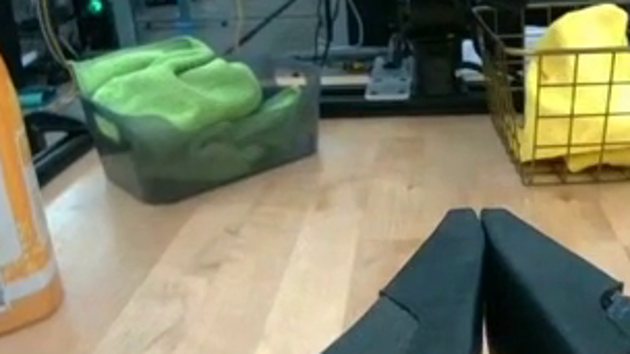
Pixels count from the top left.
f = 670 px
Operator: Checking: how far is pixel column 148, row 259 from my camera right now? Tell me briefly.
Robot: Somewhere near 0.515 meters.
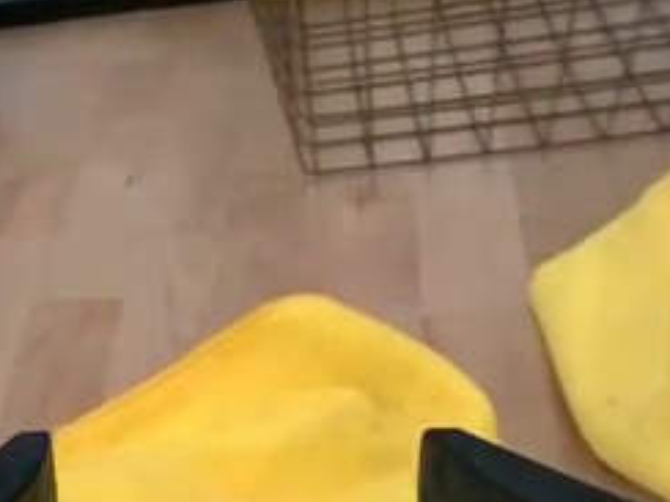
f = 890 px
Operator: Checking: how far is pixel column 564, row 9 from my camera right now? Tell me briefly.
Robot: Somewhere near 0.585 meters.
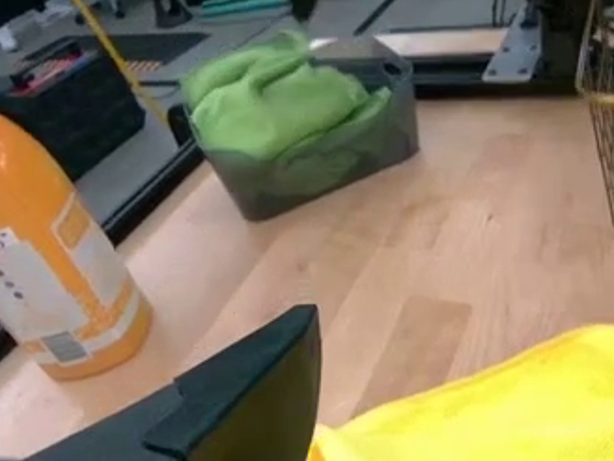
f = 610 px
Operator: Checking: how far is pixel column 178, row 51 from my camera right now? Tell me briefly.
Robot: Somewhere near 3.971 meters.
